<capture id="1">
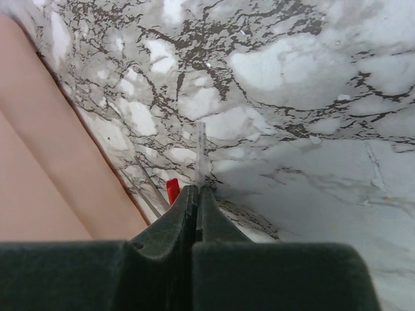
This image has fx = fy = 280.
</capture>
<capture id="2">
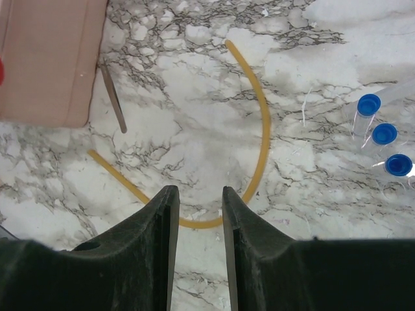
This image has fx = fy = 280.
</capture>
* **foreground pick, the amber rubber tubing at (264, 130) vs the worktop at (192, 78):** The amber rubber tubing.
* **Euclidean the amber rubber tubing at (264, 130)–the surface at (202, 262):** 159 mm.
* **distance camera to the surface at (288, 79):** 287 mm.
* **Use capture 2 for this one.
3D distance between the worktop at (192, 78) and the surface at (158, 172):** 121 mm.
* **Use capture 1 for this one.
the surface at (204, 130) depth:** 126 mm.
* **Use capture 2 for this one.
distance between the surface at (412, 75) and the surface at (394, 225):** 130 mm.
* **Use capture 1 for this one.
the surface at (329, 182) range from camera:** 98 mm.
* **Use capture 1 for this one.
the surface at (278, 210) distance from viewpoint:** 123 mm.
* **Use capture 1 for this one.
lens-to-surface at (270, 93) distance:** 95 mm.
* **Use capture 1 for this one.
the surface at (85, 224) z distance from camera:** 188 mm.
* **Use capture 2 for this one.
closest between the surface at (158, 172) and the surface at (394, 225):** The surface at (394, 225).
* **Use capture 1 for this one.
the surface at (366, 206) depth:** 94 mm.
